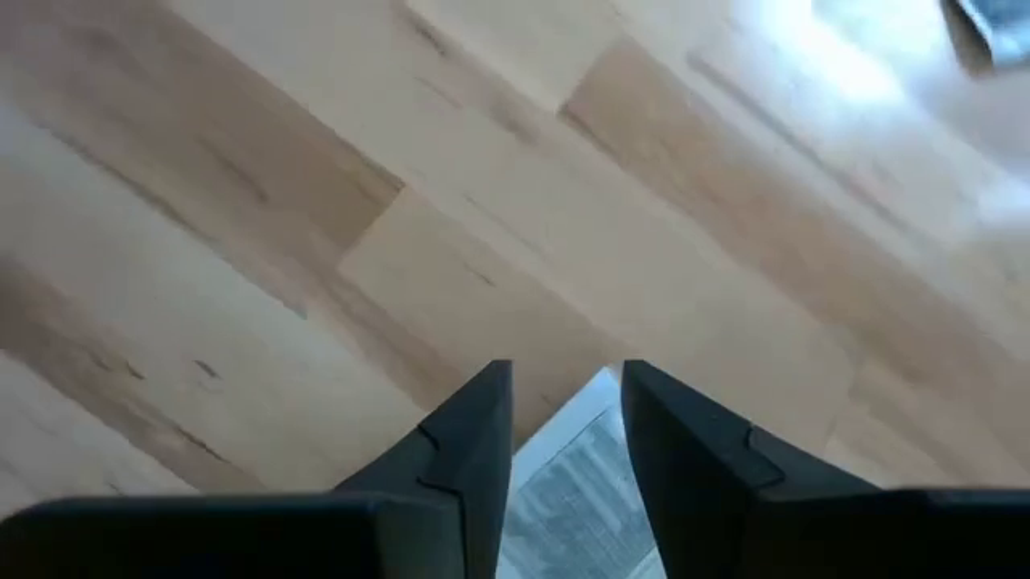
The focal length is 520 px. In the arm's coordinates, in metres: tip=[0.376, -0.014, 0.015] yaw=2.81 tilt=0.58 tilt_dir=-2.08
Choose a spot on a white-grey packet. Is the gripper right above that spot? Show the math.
White-grey packet: pixel (565, 467)
Going straight down, the gripper lands at: (552, 382)
Offset right in the picture ≈ 0.004 m
Offset up in the picture ≈ -0.022 m
Picture right, in the arm's axes = (cos(yaw), sin(yaw)) = (cos(2.81), sin(2.81)) = (-0.946, 0.326)
Picture up, in the arm's axes = (-sin(yaw), cos(yaw)) = (-0.326, -0.946)
Move = offset right × picture right + offset up × picture up = 0.004 × (-0.946, 0.326) + (-0.022) × (-0.326, -0.946) = (0.003, 0.022) m
Target = tip + move = (0.376, -0.014) + (0.003, 0.022) = (0.379, 0.008) m
Distance to move = √(0.003² + 0.022²) = 0.022 m
Lined up (within 0.02 m)? 0.022 ≥ 0.02, so no
